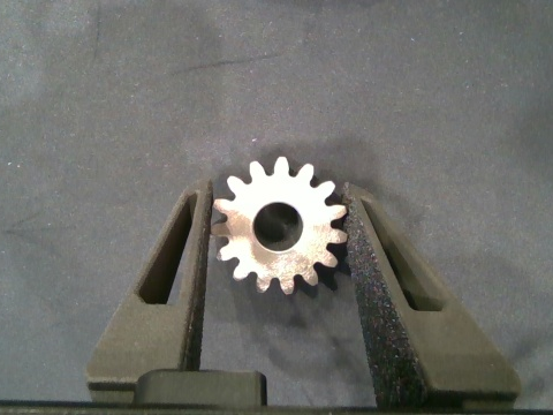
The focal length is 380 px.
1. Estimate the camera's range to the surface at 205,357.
The depth is 14.5 centimeters.
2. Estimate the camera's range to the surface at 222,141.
The depth is 13.7 centimeters.
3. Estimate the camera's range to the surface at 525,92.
The depth is 14.3 centimeters.
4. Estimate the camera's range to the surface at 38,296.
The depth is 13.9 centimeters.
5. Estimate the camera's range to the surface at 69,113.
The depth is 13.3 centimeters.
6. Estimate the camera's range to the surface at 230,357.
The depth is 14.6 centimeters.
